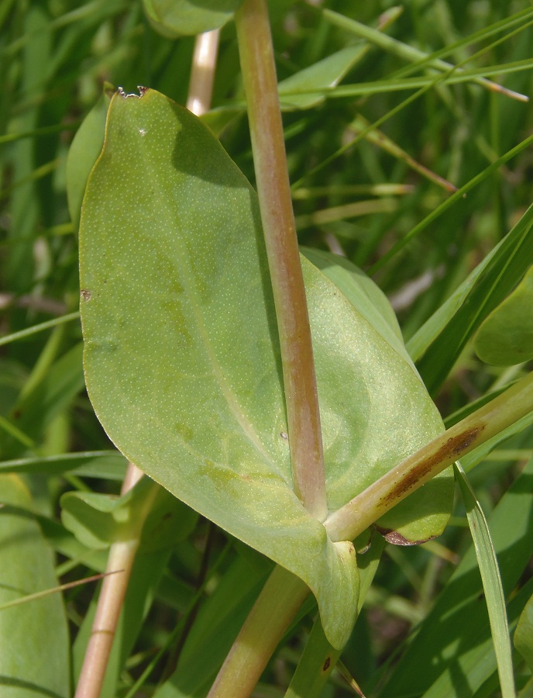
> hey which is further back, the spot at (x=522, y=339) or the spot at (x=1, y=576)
The spot at (x=1, y=576)
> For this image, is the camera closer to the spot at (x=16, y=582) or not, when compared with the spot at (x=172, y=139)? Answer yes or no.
No
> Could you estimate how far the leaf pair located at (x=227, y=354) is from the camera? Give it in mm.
Around 108 millimetres
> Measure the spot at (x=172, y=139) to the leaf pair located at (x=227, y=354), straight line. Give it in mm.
Around 22 millimetres
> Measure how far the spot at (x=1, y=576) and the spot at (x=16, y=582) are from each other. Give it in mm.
Around 2 millimetres
